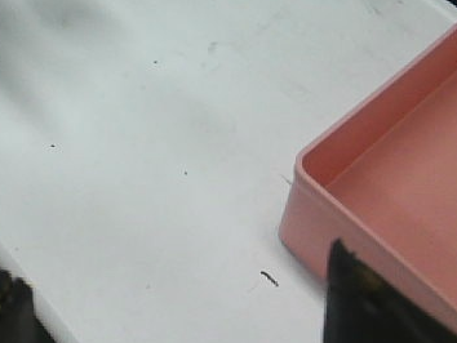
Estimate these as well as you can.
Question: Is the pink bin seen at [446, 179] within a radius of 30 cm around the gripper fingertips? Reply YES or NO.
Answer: NO

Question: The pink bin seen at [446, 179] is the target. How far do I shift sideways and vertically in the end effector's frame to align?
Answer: 21.5 cm to the right, 13.4 cm down

